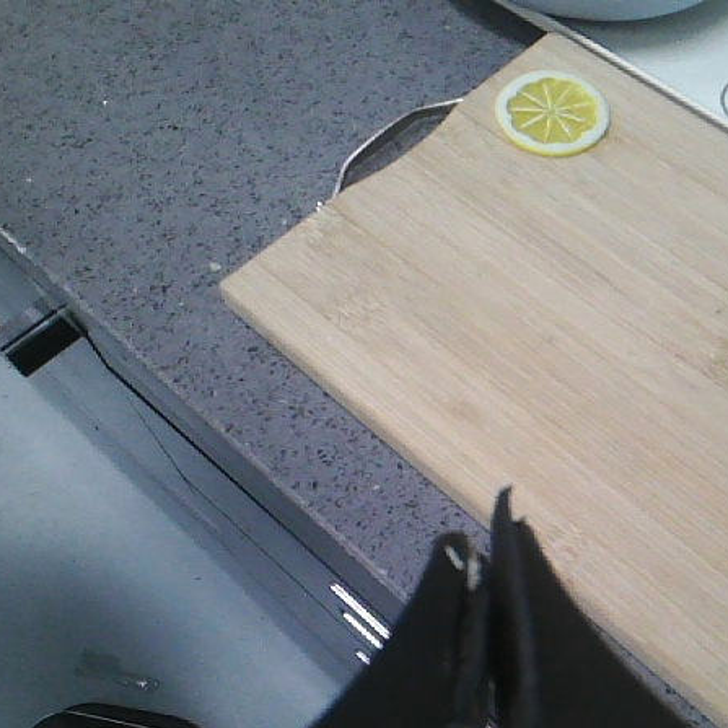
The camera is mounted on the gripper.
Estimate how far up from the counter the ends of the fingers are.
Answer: 19.3cm.
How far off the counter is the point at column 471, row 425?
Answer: 1.6cm.
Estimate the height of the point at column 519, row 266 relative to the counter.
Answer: 1.7cm.
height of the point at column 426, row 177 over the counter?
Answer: 1.7cm.
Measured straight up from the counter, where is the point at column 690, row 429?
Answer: 1.7cm.
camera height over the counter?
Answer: 30.9cm.
